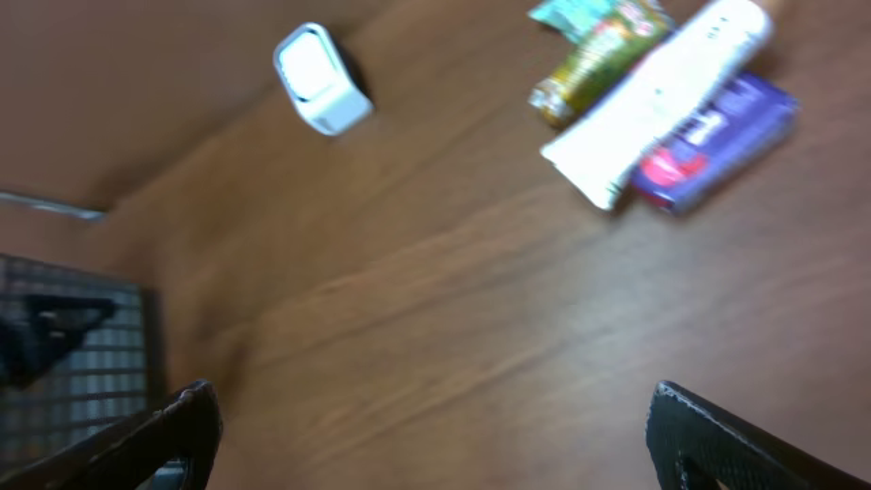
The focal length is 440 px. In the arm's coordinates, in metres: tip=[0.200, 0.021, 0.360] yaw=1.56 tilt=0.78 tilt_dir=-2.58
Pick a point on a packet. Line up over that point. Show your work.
Packet: pixel (742, 124)
Spot straight below the gripper: (618, 349)
Gap right in the image ≈ 0.112 m
Gap up in the image ≈ 0.181 m
Image right, in the arm's axes = (cos(yaw), sin(yaw)) = (cos(1.56), sin(1.56)) = (0.011, 1.000)
Image up, in the arm's axes = (-sin(yaw), cos(yaw)) = (-1.000, 0.011)
Move = gap right · image right + gap up · image up = 0.112 · (0.011, 1.000) + 0.181 · (-1.000, 0.011) = (-0.180, 0.114) m
Target = tip + move = (0.200, 0.021) + (-0.180, 0.114) = (0.020, 0.135) m
Distance to move = √((-0.180)² + 0.114²) = 0.213 m
Already lined up (within 0.02 m)? 0.213 ≥ 0.02, so no
